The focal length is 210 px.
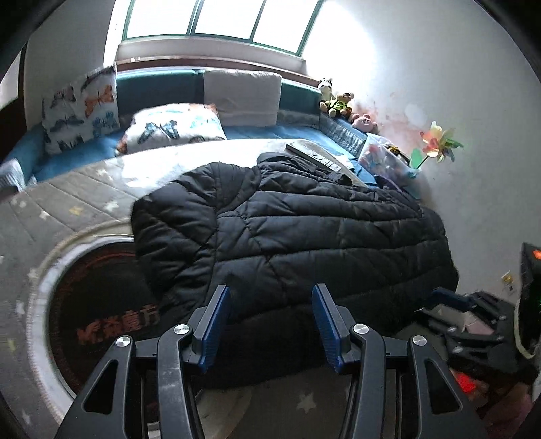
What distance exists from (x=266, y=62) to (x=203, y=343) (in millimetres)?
2852

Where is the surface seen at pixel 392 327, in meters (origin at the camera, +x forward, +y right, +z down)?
(0.203, 0.147, 0.117)

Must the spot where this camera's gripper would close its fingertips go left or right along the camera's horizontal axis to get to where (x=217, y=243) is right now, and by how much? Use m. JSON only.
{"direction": "left", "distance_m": 0.048}

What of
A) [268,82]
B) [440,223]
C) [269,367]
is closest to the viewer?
[269,367]

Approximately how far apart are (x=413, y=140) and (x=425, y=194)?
48.0 cm

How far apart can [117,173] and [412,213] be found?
613 millimetres

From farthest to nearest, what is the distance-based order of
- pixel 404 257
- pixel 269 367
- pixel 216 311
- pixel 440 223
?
pixel 440 223
pixel 404 257
pixel 269 367
pixel 216 311

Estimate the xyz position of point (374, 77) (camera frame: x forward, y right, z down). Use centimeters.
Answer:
(146.2, 102.2, -154.5)

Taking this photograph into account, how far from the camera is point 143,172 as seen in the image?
35.9 centimetres

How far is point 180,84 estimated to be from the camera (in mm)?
1208

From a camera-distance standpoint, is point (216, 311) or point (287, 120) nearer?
point (216, 311)

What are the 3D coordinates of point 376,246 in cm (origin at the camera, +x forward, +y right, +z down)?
(24.8, 13.6, 1.9)

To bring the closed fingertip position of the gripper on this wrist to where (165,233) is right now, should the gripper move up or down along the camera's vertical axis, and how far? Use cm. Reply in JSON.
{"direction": "up", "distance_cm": 3.3}

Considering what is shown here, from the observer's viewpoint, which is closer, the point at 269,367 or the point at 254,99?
the point at 269,367

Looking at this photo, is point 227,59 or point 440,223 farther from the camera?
point 227,59

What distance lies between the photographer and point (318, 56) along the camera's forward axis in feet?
6.36

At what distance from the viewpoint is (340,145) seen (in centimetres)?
186.3

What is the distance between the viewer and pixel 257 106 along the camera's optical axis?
1548mm

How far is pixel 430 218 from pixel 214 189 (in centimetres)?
44.0

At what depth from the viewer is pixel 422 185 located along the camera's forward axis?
141.9 centimetres

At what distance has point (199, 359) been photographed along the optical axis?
0.207 feet

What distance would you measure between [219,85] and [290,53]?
1.62 meters

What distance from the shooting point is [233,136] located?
137.9 centimetres

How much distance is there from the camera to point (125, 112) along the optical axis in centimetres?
109.1

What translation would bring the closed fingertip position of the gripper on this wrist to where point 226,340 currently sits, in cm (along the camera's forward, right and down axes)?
(1.0, -3.5, 4.8)

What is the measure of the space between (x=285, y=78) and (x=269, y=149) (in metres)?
2.04

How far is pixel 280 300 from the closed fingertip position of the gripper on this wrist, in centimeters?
4.2
